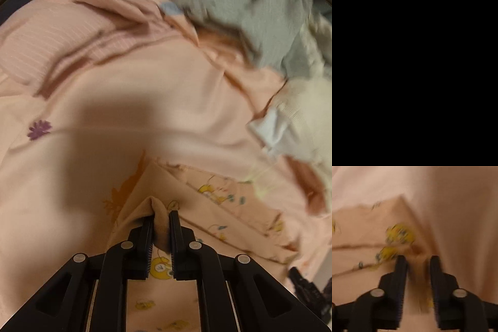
In this picture, how far from the camera is point [463, 275]?
roughly 5.6 inches
In this picture, how far from the camera is point [351, 235]?
roughly 6.9 inches
In this picture, how far from the camera is point [451, 235]?
roughly 5.6 inches
In this picture, how far from the camera is point [351, 281]?
roughly 7.1 inches
In this picture, how far from the camera is point [342, 316]?
roughly 2.8 inches
In this picture, how far from the camera is point [348, 237]?
roughly 6.9 inches
